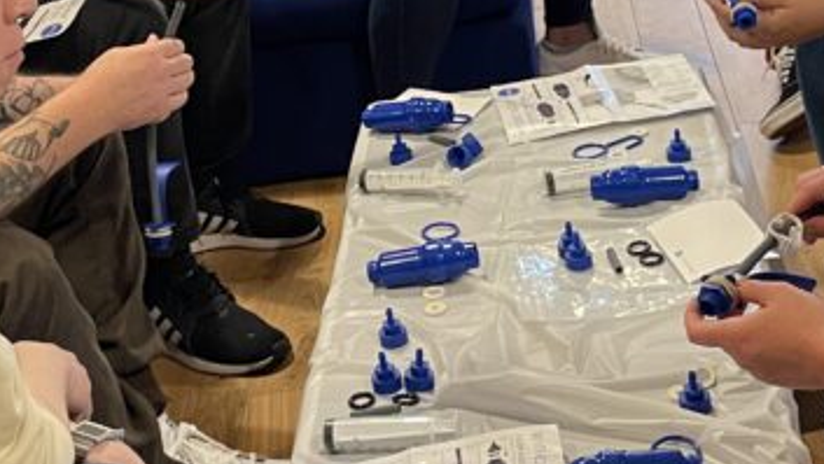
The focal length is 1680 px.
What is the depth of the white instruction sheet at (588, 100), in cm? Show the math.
Edge pixels: (497, 115), (703, 79)
True span ≈ 28.1 cm
Apparent span = √((703 − 497)² + (115 − 79)²) = 209 px
Distance from the camera = focal length × true span / apparent span = 1680 × 28.1 / 209 = 225.9 cm
